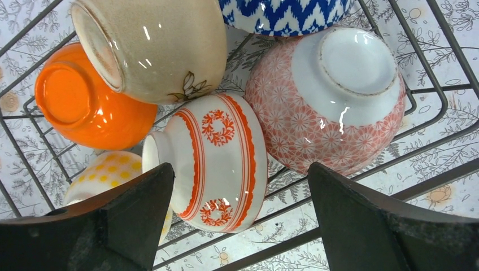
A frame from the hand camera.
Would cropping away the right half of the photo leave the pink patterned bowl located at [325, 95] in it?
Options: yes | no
no
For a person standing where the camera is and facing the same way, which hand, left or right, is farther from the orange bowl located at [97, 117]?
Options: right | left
right
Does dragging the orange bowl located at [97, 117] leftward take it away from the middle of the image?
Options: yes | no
yes
